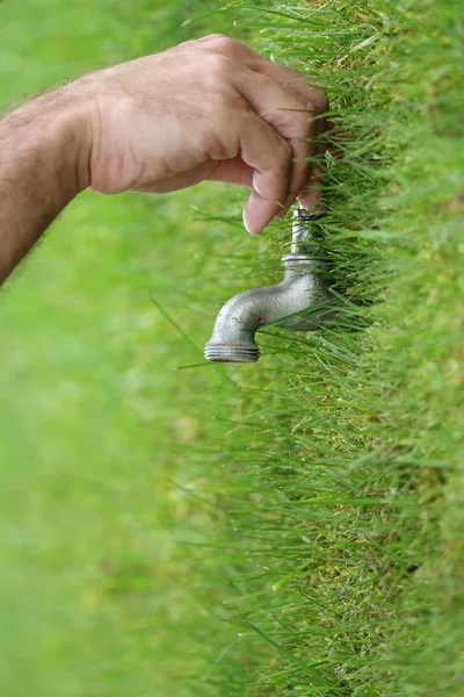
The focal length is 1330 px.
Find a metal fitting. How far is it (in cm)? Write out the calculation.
Position in the image: (275, 301)
Edges: (217, 361), (318, 216)
Size in the image = sqrt((318 - 217)^2 + (361 - 216)^2) = 177 px
Physical size ≈ 8.0 cm
Distance from the camera = focal length * physical size / size in the image = 1330 * 8.0 / 177 = 60.1 cm
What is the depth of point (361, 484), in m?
0.574
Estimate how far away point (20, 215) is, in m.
0.598
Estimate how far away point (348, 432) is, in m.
0.597
